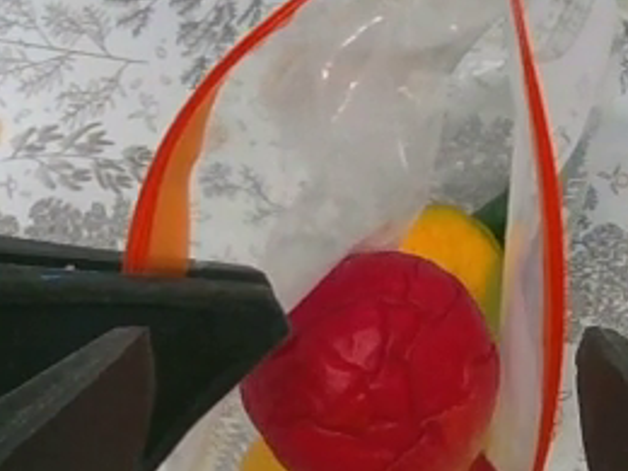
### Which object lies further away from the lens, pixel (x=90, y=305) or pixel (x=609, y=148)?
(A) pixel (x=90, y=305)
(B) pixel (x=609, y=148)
B

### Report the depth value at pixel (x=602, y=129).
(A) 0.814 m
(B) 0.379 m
B

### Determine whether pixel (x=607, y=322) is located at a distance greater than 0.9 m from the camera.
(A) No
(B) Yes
A

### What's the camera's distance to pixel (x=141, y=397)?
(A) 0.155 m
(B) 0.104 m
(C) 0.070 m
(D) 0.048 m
A

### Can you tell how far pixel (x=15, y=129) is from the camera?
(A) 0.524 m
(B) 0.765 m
A

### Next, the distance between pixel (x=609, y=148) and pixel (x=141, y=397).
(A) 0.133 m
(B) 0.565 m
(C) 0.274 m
C

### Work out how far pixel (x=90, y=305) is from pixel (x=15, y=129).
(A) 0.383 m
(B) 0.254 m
A

